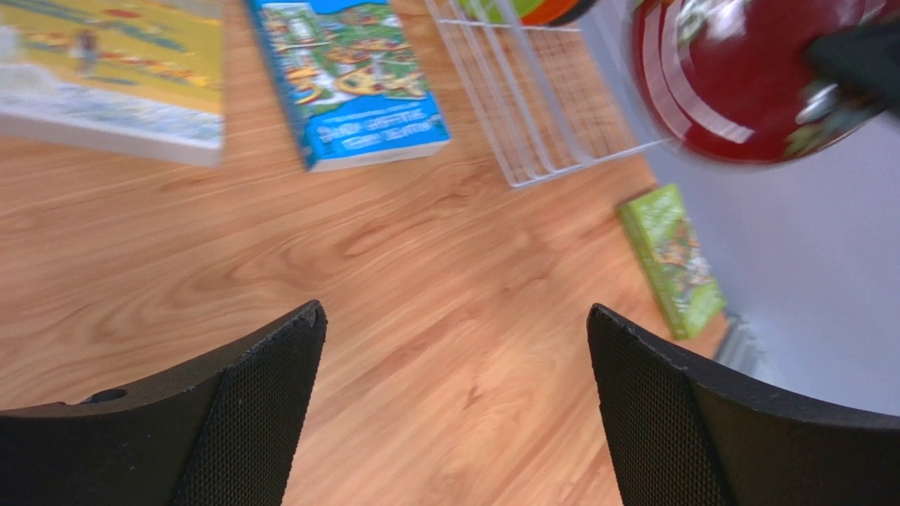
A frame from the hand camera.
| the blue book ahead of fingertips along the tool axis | 26.7 centimetres. |
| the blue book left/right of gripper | Left. |
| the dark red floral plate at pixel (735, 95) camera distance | 25.4 centimetres. |
